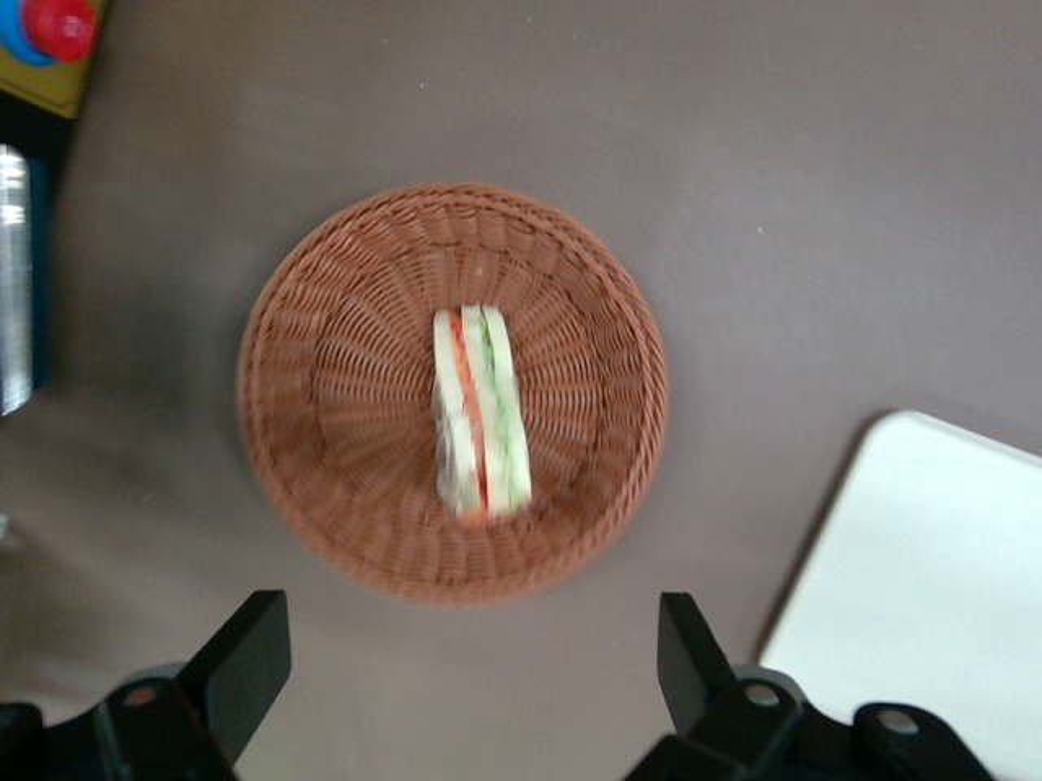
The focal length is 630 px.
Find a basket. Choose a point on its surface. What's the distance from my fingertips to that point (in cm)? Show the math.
Where the fingertips would meet: pixel (478, 601), depth ~ 16.3 cm
Basket: pixel (326, 423), depth ~ 47.6 cm
Forward = object depth - fingertip depth = 47.6 - 16.3 = 31.3 cm
Right of the fingertips ~ -13.8 cm
Down from the fingertips ~ -3.4 cm
Distance = sqrt(forward**2 + right**2 + down**2) = sqrt(31.3**2 + (-13.8)**2 + (-3.4)**2) = 34.4 cm
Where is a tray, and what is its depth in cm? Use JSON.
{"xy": [928, 604], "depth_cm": 51.5}
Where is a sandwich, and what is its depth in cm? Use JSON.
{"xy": [479, 407], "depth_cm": 40.0}
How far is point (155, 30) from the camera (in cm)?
43.4
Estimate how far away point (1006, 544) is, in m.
0.508
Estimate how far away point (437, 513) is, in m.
0.486
